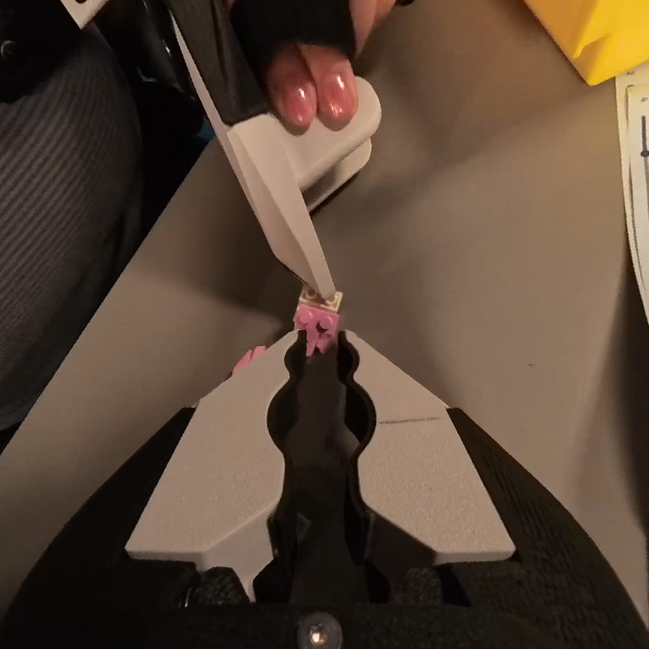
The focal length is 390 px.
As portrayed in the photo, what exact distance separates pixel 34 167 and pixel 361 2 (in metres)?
0.175

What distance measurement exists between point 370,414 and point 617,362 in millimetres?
96

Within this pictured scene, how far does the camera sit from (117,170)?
25.6cm

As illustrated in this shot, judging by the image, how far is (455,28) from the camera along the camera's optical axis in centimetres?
19.9

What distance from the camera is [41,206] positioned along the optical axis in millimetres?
217

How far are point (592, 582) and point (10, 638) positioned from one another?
0.280 feet

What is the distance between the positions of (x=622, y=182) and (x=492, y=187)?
0.147 ft

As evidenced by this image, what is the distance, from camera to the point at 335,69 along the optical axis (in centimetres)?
14.2

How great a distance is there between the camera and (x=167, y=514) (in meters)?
0.067

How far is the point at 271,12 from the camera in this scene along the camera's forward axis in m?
0.129

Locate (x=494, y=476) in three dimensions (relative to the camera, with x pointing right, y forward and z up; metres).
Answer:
(0.034, 0.074, -0.031)

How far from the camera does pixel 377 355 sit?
11.6 cm

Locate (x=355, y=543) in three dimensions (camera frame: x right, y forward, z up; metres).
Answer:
(0.011, 0.120, -0.074)

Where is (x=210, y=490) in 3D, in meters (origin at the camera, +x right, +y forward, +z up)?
(-0.022, 0.071, -0.033)

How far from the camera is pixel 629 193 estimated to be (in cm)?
15.0

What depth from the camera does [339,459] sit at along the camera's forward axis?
14.3cm

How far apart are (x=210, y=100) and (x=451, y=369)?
0.403 feet
